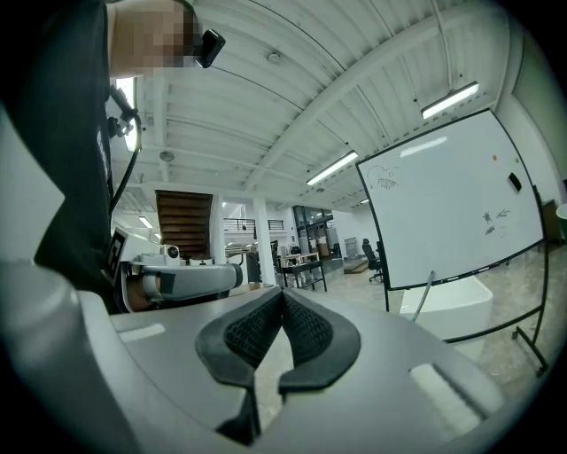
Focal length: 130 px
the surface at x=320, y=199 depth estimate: 4.53 m
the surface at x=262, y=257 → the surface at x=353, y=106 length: 3.12 m
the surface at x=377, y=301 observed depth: 1.96 m
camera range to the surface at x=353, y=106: 1.40 m
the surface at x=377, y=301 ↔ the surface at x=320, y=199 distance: 3.42 m
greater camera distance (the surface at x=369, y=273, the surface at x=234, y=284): The surface at x=369, y=273
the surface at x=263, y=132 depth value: 1.75 m
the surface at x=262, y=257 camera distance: 2.85 m
